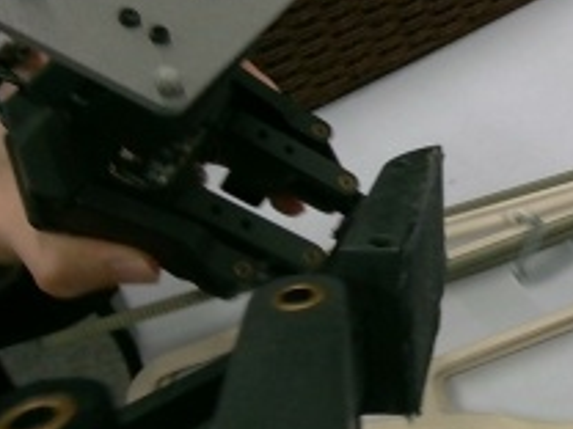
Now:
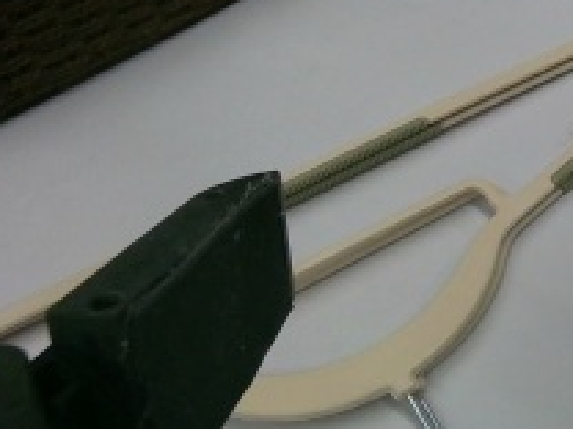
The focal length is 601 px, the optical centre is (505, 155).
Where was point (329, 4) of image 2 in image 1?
[557, 45]
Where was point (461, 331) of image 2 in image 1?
out of view
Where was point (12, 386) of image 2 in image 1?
on the gripper
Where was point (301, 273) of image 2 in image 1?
[548, 326]
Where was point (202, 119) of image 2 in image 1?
[444, 150]
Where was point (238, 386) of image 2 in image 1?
on the gripper
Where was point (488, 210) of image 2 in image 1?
out of view
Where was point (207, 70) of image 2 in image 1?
[446, 100]
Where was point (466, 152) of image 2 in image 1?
out of view
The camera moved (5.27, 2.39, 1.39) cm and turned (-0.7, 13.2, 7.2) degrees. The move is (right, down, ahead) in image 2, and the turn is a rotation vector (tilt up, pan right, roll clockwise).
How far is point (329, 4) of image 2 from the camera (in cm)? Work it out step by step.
Match in image 1: (557, 45)
Lens distortion: small
With the camera's turn undone = (557, 45) rotated by (0.7, -13.2, -7.2) degrees = (403, 39)
Shift in x = 403 - 329 = 74 px
Pixels from centre = 403 - 505 = -102 px
Depth = (focal length × move right - pixels from centre × move ahead) / shift = (601 × 5.27 - (-102) × 1.39) / 74 = (3167.27 - (-141.78)) / 74 = 3309.05 / 74 = 44.7 cm
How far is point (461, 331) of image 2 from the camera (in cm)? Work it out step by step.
Match in image 1: out of view, so can't triangulate
Depth ≈ 23.0 cm
